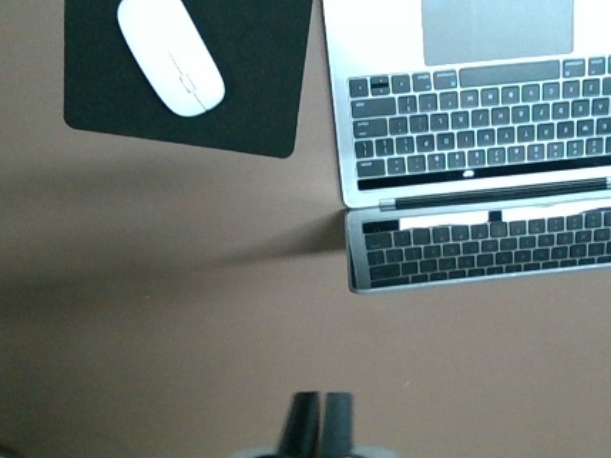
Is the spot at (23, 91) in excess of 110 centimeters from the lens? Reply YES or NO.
NO

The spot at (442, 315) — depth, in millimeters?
553 millimeters

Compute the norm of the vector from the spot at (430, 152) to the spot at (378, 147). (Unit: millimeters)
49 millimeters

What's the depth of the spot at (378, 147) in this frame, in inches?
19.7 inches

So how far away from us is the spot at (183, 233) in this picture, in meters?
0.537 meters

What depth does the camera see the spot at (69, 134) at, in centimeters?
51.3 centimeters

